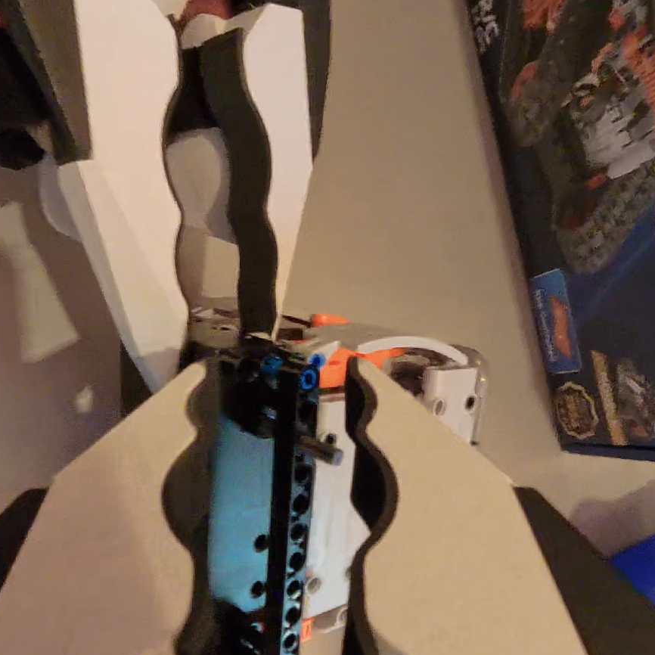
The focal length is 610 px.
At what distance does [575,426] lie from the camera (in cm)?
33.2

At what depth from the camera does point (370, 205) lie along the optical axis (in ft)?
1.064

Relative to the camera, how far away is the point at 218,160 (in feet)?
0.644

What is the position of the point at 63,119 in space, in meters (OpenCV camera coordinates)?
(-0.058, -0.044, 0.136)

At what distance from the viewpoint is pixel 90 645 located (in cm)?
6.2

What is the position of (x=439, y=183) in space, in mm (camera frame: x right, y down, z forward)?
(56, -72, 342)

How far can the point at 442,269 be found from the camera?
0.335 m

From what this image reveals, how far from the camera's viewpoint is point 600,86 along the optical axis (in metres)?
0.287

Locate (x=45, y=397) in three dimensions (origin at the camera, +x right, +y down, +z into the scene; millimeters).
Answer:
(-122, 31, 250)

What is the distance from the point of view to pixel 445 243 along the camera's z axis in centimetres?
33.8

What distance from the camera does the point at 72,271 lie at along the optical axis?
0.865 feet

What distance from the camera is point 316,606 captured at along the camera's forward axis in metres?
0.176
